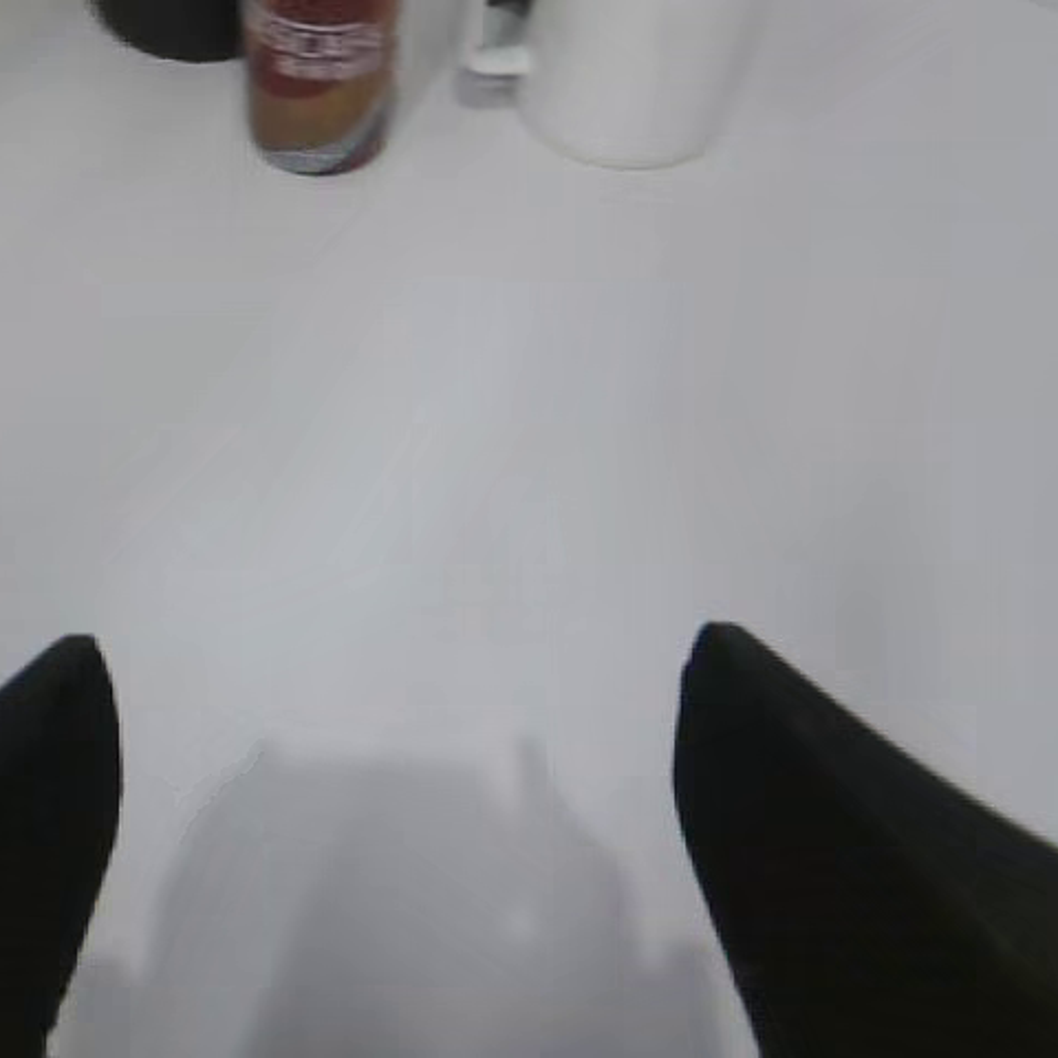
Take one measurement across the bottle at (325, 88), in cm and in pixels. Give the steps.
Actual size ≈ 5.1 cm
Edge pixels: (250, 88), (393, 88)
Size in pixels = 393 − 250 = 143 px
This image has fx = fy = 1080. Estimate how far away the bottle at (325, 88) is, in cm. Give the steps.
Distance = focal length × actual size / size in pixels = 1080 × 5.1 / 143 = 38.5 cm
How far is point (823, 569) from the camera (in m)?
0.324
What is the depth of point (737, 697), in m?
0.104
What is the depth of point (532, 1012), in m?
0.250
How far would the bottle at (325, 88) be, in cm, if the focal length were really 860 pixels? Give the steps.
Distance = focal length × actual size / size in pixels = 860 × 5.1 / 143 = 30.7 cm
